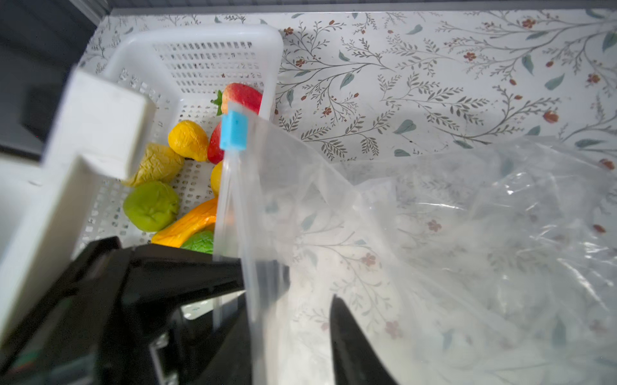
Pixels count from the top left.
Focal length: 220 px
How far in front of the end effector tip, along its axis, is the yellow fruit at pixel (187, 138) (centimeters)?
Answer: 25.3
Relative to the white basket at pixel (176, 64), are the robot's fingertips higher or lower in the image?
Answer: lower
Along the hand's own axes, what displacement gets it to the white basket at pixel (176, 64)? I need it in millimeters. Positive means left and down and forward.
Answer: [187, -96, 331]
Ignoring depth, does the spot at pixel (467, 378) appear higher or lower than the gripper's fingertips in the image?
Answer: lower
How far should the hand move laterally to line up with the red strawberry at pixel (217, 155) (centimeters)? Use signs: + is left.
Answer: 11.5
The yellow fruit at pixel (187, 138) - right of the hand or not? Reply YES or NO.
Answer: NO
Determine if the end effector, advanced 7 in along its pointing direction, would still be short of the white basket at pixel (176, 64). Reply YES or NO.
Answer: YES
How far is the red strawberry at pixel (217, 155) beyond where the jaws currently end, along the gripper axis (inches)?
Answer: 9.7
